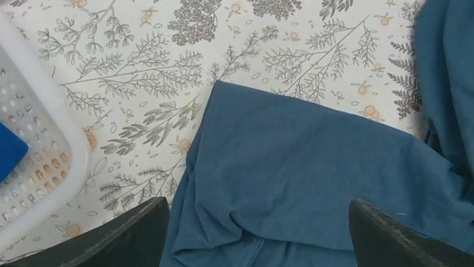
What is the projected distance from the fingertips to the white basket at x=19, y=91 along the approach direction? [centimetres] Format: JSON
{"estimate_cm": 20.3}
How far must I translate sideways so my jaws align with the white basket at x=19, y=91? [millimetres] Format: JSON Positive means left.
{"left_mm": 248}
